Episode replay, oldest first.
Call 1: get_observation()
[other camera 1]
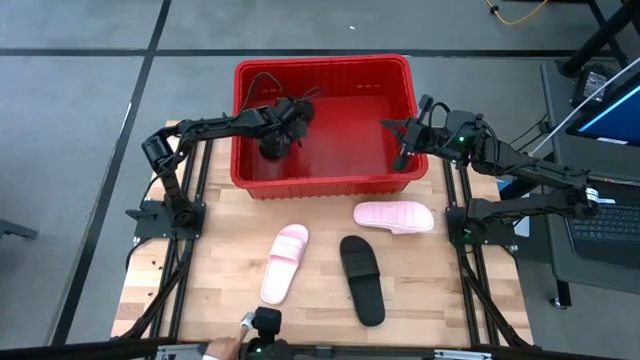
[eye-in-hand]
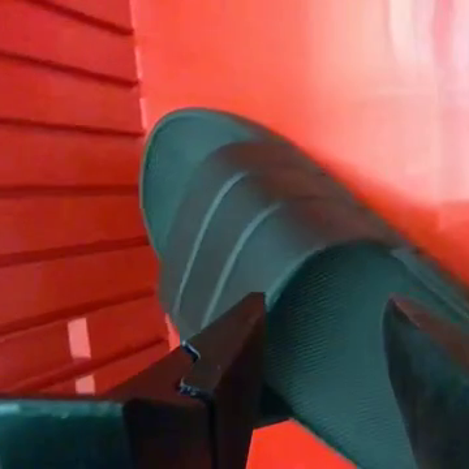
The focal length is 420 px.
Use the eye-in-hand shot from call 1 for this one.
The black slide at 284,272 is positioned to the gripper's left.
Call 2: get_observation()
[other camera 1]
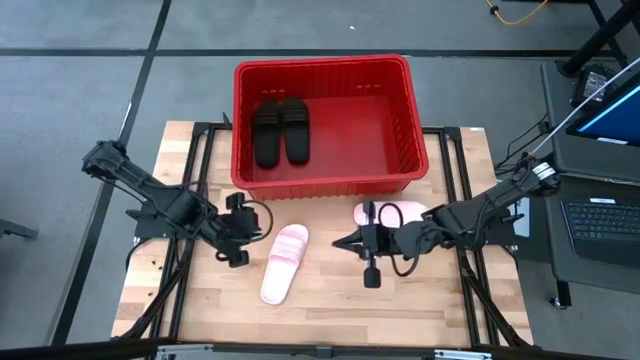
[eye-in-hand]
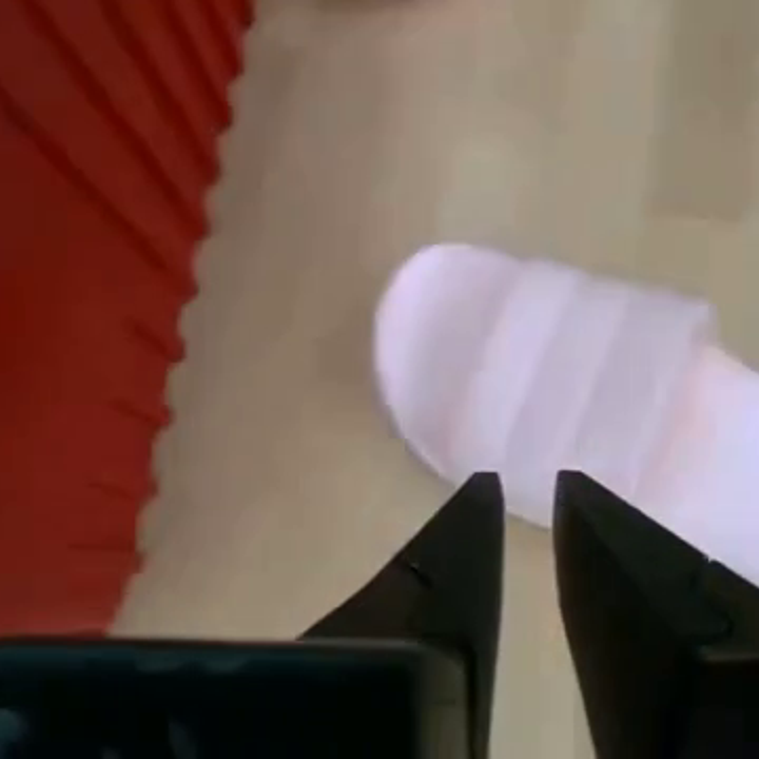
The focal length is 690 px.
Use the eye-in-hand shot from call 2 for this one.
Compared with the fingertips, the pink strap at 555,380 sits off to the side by 0.029 m right.
